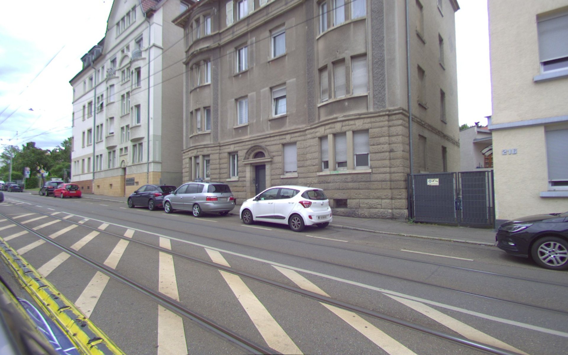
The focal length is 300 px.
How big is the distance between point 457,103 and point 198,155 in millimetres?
18392

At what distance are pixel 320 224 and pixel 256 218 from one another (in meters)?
2.33

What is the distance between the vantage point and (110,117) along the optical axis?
30.0m

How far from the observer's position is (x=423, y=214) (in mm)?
11290

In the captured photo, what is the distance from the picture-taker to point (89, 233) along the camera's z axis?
28.3 ft

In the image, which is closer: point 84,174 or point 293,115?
point 293,115

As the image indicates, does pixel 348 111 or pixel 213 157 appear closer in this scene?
pixel 348 111

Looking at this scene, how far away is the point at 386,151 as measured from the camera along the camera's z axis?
468 inches

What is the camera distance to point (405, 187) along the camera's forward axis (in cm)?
1156

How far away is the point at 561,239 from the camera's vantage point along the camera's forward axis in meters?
5.36

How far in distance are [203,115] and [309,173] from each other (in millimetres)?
9672

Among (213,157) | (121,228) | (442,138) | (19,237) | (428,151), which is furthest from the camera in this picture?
(213,157)

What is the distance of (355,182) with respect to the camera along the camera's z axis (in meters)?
12.4

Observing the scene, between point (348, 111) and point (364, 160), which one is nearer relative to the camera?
point (348, 111)

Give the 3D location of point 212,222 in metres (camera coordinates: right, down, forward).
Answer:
(-2.71, 1.80, 11.90)

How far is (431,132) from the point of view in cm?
1493

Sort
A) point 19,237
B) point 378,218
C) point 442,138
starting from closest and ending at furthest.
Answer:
1. point 19,237
2. point 378,218
3. point 442,138

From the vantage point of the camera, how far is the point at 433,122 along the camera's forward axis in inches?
605

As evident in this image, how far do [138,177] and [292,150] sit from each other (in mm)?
16778

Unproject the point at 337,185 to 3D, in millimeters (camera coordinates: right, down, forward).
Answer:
(2529, 357, 12919)

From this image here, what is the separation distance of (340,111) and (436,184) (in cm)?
485

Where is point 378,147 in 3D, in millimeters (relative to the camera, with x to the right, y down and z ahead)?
(4036, -1166, 12049)

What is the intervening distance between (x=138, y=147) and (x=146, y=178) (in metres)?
3.42
